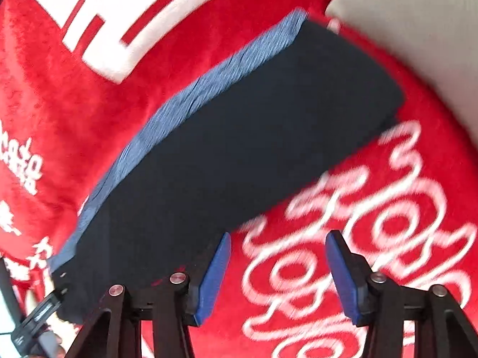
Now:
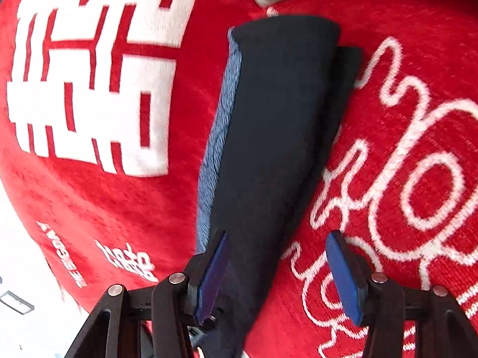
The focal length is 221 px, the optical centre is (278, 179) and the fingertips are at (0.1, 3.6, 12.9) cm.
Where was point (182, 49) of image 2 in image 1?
out of view
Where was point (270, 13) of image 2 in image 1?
[332, 25]
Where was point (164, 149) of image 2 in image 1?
[137, 58]
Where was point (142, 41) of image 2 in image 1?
out of view
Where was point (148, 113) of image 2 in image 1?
[155, 14]
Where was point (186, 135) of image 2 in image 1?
[166, 58]
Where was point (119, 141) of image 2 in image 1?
[105, 19]
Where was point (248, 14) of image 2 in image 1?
[308, 7]
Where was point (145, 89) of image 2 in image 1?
out of view
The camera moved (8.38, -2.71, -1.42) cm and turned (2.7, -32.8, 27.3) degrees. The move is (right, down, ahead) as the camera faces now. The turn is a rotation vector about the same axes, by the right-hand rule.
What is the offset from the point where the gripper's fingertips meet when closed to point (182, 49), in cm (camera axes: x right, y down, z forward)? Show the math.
In image 1: out of view, so can't triangulate
Estimated depth: about 21.3 cm
Right of the camera: about -11.5 cm
Down from the camera: about -15.6 cm
From the fingertips = (right, down, depth) - fingertips = (-11.5, -15.6, 21.3) - (0.1, 3.6, 12.9) = (-11.6, -19.2, 8.4) cm
Between the fingers? no
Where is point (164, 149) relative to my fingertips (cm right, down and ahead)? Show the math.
In image 1: (137, 58)
Lens distortion: too large to triangulate
Estimated depth: about 28.5 cm
Right of the camera: about -16.3 cm
Down from the camera: about -4.2 cm
From the fingertips = (right, down, depth) - fingertips = (-16.3, -4.2, 28.5) - (0.1, 3.6, 12.9) = (-16.4, -7.8, 15.6) cm
Between the fingers? no
